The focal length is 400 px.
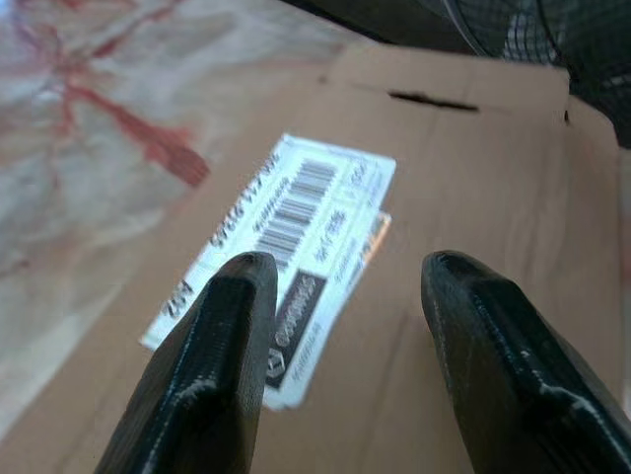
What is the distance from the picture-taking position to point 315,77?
0.747 feet

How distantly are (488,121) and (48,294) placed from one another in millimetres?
193

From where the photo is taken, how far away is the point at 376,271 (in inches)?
5.11

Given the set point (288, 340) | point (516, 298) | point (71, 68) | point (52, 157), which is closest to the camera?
point (516, 298)

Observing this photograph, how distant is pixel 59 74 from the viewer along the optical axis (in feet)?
0.860

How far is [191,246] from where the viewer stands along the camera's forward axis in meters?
0.159

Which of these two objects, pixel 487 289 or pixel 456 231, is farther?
pixel 456 231

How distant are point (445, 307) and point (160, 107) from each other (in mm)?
207

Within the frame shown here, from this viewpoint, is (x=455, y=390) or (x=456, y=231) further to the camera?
(x=456, y=231)

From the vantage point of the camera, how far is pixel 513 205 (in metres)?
0.141

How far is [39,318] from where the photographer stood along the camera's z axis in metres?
0.151

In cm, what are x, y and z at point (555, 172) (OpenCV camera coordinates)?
(9.0, -2.3, 15.1)

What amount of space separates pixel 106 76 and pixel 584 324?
284mm

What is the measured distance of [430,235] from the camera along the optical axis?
135 mm

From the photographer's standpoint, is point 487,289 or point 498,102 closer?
point 487,289

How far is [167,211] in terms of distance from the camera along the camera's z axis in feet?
0.580

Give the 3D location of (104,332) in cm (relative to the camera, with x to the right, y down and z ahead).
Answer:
(-7.6, 3.5, 14.2)

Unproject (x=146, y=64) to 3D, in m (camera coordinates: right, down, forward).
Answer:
(-0.112, -0.110, 0.261)

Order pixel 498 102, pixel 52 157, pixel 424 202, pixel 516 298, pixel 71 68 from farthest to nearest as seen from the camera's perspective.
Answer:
pixel 71 68, pixel 52 157, pixel 498 102, pixel 424 202, pixel 516 298

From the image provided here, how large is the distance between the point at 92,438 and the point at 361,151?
13.7 cm

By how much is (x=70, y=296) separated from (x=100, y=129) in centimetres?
10.8

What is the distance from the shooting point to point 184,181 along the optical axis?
0.615ft

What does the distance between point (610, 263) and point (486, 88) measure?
9.9 cm
